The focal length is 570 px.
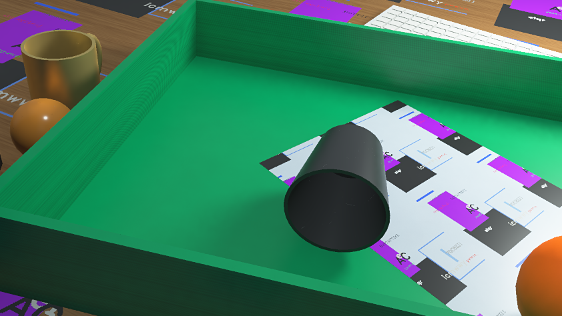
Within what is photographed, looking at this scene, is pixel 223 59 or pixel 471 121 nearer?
pixel 471 121

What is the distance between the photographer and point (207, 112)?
1.990 feet

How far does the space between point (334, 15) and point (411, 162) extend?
37.9cm

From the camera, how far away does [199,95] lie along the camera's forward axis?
633 millimetres

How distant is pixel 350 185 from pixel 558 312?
0.653ft

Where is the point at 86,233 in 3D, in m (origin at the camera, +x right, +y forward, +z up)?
(-0.119, 0.348, -0.046)

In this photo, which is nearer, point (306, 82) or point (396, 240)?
point (396, 240)

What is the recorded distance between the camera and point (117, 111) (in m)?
0.52

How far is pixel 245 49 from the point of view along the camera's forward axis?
689mm

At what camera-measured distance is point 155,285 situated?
35.7cm

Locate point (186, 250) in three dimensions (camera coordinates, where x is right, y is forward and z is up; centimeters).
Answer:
(-5.7, 34.4, -5.6)

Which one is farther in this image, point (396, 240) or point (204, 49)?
point (204, 49)

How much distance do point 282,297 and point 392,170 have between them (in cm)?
24.7

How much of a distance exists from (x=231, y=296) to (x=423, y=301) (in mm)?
155

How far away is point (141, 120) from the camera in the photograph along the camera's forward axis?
1.905 ft

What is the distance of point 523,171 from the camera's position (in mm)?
564

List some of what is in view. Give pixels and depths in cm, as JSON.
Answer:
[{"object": "cup", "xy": [341, 197], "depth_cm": 49.1}, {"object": "mug", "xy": [63, 73], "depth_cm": 51.6}]

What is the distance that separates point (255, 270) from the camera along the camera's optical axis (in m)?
0.34
